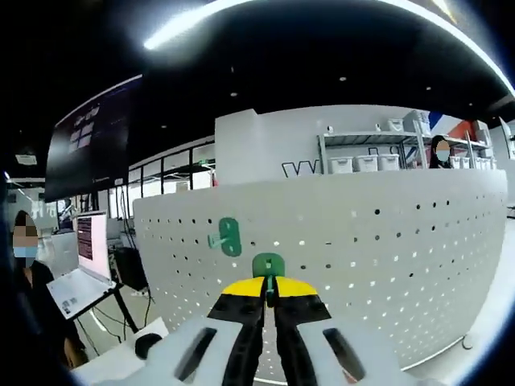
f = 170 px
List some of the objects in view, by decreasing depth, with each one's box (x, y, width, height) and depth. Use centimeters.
- grey metal shelf: [318, 131, 171, 43]; 200.5 cm
- white storage bin: [331, 157, 22, 17]; 190.3 cm
- white storage bin: [353, 154, 24, 17]; 184.8 cm
- white storage bin: [377, 154, 23, 16]; 181.2 cm
- white storage bin: [380, 119, 24, 14]; 177.3 cm

